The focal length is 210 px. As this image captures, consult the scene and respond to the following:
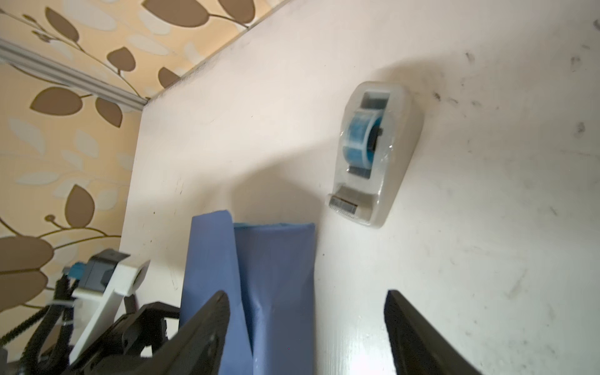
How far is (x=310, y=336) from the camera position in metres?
0.210

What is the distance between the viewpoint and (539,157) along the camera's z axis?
14.9 cm

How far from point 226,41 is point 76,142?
1.761ft

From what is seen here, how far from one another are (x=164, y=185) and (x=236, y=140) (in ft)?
0.850

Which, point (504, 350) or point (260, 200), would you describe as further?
point (260, 200)

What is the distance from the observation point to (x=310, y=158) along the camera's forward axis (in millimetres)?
257

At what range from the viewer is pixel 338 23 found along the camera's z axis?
26.7 centimetres

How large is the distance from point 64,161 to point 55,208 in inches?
4.71

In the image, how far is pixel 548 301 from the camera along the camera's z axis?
0.137 metres

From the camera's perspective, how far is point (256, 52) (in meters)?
0.359

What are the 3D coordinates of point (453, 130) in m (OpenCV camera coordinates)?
(0.129, -0.043, 0.181)

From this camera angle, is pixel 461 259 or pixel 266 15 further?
pixel 266 15

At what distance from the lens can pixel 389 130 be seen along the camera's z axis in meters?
0.163

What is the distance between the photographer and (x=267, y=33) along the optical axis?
0.351 meters

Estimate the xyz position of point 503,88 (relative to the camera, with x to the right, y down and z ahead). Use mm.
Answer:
(159, -70, 166)

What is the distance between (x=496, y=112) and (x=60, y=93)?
0.938m

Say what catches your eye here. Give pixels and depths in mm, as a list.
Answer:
- dispenser [372,152]: 170 mm
